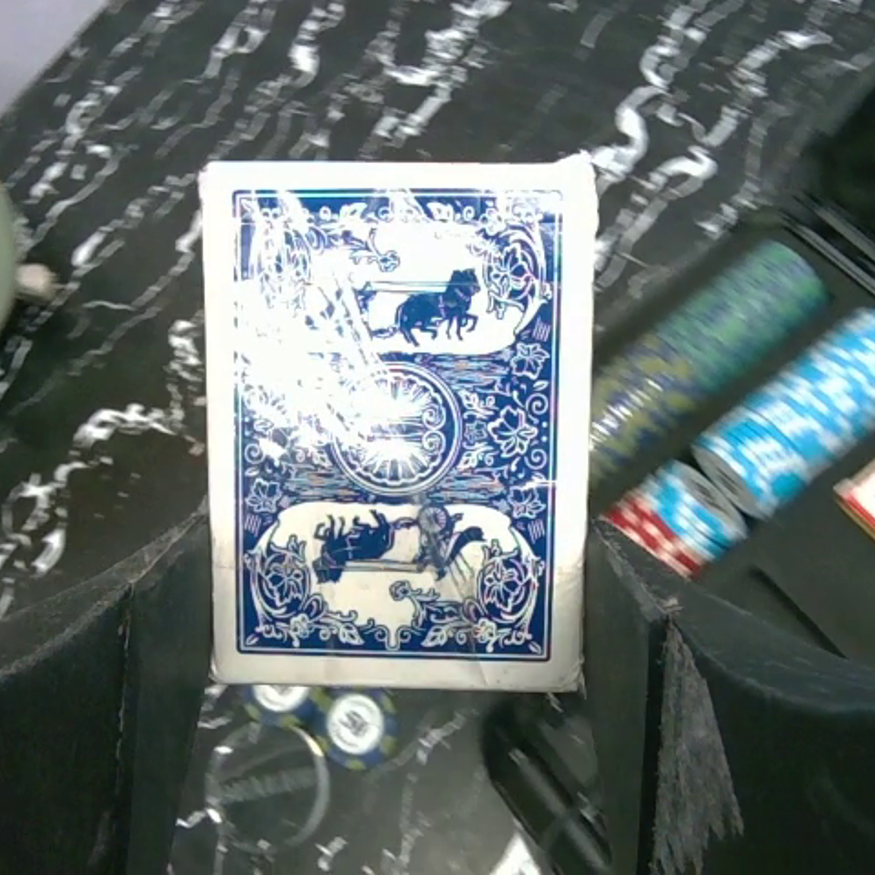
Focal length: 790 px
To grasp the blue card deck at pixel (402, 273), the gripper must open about 64 mm.
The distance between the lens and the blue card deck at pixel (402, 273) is 131 mm.
